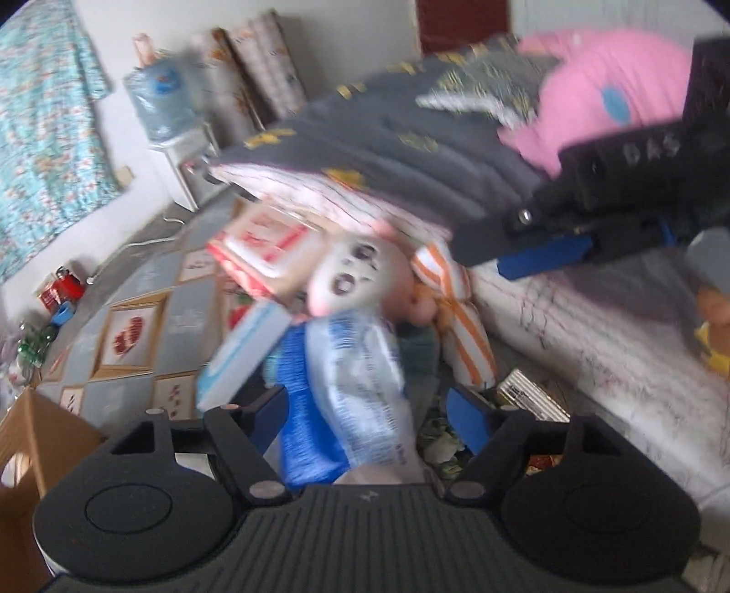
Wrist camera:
From where this photo was taken, how far away is the grey blanket at column 411, row 151? -> Approximately 428mm
Which lies at a shorter distance from the camera: the red-and-white wipes pack at column 269, row 247 or the orange-striped rolled cloth at column 456, row 310? -> The orange-striped rolled cloth
How far is the pink plush at column 607, row 96 from me, looking through this camera? -> Approximately 267mm
How far is it from the red-and-white wipes pack at column 269, row 247 over to the grey blanket at column 411, row 151? -> Approximately 237mm
